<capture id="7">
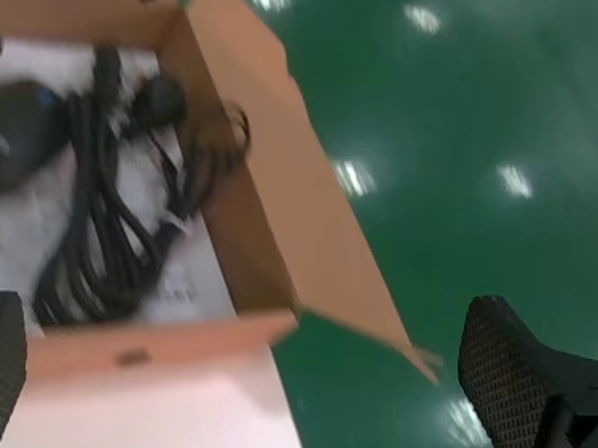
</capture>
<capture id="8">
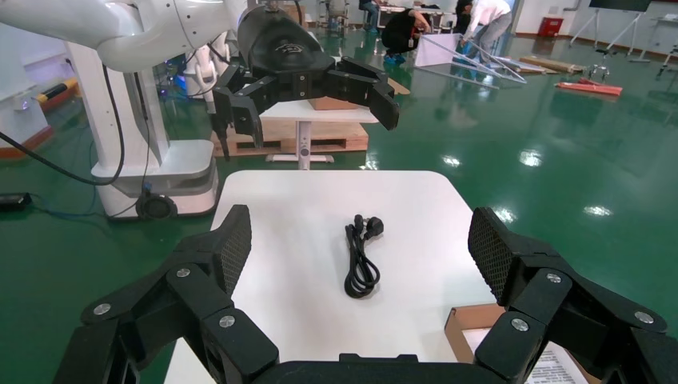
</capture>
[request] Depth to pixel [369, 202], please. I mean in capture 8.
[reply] 30.0 inches.
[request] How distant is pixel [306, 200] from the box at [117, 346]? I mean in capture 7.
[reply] 6.8 inches.
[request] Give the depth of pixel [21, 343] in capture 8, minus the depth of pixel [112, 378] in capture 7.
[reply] 33.7 inches.
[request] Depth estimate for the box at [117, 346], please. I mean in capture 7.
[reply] 11.9 inches.
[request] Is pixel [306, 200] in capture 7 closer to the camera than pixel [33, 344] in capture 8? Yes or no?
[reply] Yes.
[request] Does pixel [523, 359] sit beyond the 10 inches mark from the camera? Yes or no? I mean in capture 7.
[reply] No.
